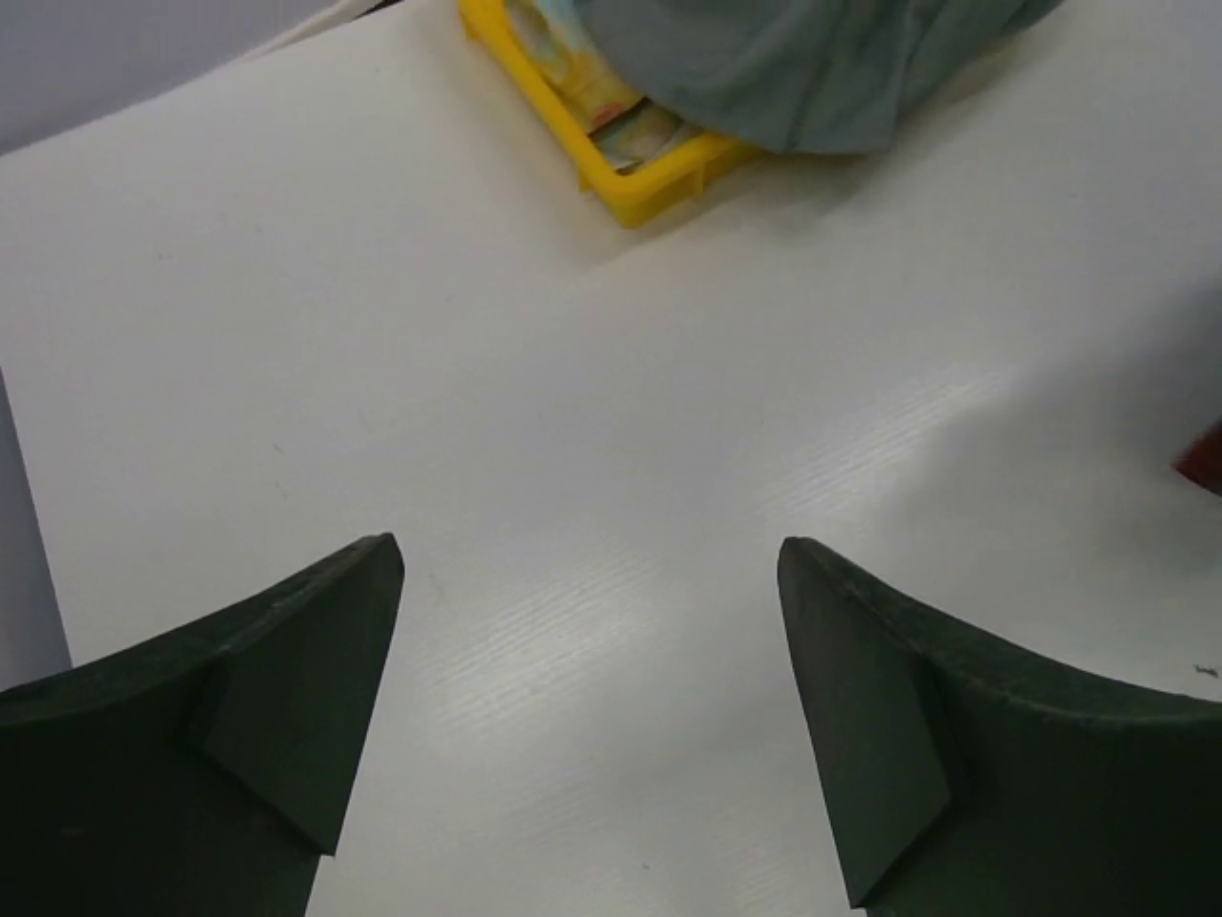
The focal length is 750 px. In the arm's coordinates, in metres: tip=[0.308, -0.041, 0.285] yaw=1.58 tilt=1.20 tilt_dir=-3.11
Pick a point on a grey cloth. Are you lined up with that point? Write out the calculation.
Grey cloth: pixel (783, 75)
Spot straight below the gripper: (637, 653)
Offset right in the image: about 0.088 m
Offset up in the image: about 0.305 m
Image right, in the arm's axes = (cos(yaw), sin(yaw)) = (cos(1.58), sin(1.58)) = (-0.009, 1.000)
Image up, in the arm's axes = (-sin(yaw), cos(yaw)) = (-1.000, -0.009)
Move = offset right * image right + offset up * image up = 0.088 * (-0.009, 1.000) + 0.305 * (-1.000, -0.009) = (-0.306, 0.085) m
Goal = tip + move = (0.308, -0.041) + (-0.306, 0.085) = (0.002, 0.044) m
Distance to move = sqrt((-0.306)^2 + 0.085^2) = 0.318 m
Lined up (within 0.02 m)? 0.318 >= 0.02, so no
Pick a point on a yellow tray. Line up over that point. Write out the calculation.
Yellow tray: pixel (676, 176)
Spot straight below the gripper: (637, 653)
Offset right in the image: about 0.027 m
Offset up in the image: about 0.269 m
Image right, in the arm's axes = (cos(yaw), sin(yaw)) = (cos(1.58), sin(1.58)) = (-0.009, 1.000)
Image up, in the arm's axes = (-sin(yaw), cos(yaw)) = (-1.000, -0.009)
Move = offset right * image right + offset up * image up = 0.027 * (-0.009, 1.000) + 0.269 * (-1.000, -0.009) = (-0.269, 0.025) m
Goal = tip + move = (0.308, -0.041) + (-0.269, 0.025) = (0.039, -0.016) m
Distance to move = sqrt((-0.269)^2 + 0.025^2) = 0.270 m
Lined up already (within 0.02 m)? 0.270 >= 0.02, so no
